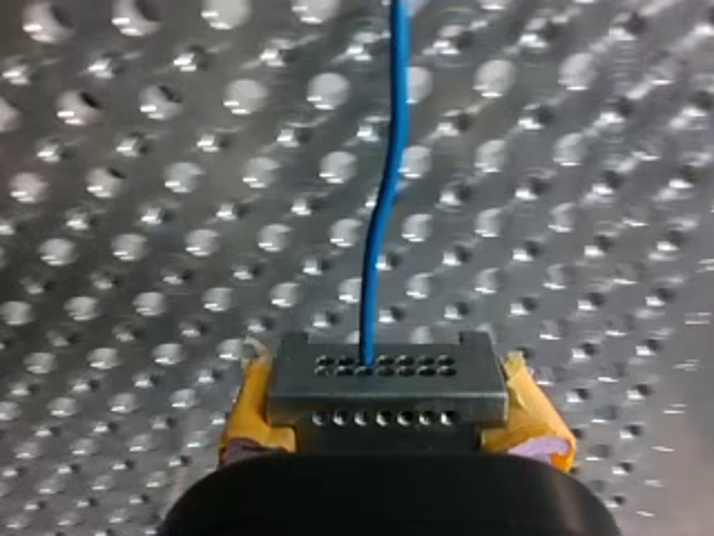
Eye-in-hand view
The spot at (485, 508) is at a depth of 8 centimetres.
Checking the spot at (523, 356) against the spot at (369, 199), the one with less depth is the spot at (369, 199).
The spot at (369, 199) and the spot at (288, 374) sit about 7 centimetres from each other.
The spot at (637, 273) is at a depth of 19 centimetres.
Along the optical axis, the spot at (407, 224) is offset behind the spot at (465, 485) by 10 centimetres.
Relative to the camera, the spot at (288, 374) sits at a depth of 13 centimetres.
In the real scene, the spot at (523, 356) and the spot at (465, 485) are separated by 14 centimetres, point to point.
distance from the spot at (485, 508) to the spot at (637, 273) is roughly 13 centimetres
